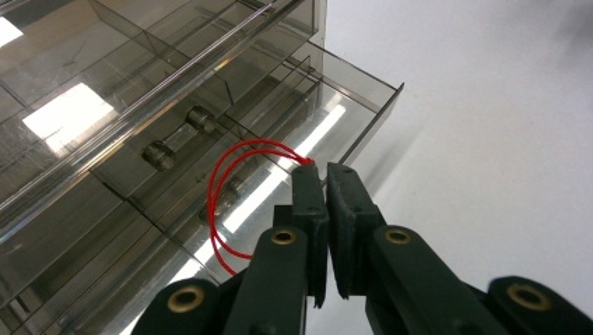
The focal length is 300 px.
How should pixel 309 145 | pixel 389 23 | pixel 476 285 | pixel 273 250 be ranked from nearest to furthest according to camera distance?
pixel 273 250, pixel 476 285, pixel 309 145, pixel 389 23

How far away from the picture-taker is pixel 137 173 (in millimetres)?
137

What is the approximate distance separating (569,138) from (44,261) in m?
0.34

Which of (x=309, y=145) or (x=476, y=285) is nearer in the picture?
(x=476, y=285)

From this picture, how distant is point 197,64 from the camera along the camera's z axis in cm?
13.5

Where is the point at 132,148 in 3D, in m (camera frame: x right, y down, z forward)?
(-0.068, -0.008, 0.126)

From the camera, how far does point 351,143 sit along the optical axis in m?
0.24

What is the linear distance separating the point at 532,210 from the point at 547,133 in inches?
2.96

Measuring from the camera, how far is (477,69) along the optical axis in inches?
10.93

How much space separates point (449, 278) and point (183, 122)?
0.12 meters

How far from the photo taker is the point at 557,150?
23.3 cm

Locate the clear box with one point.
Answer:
(140, 110)

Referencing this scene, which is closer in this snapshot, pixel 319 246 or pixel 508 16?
pixel 319 246

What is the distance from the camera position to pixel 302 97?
228 millimetres

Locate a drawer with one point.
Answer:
(350, 98)

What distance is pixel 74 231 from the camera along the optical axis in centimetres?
12.6

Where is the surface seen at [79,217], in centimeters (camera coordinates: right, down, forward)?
(-8.9, 2.0, 12.3)

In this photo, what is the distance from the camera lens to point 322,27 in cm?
19.8

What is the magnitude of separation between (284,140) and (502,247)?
0.17 meters
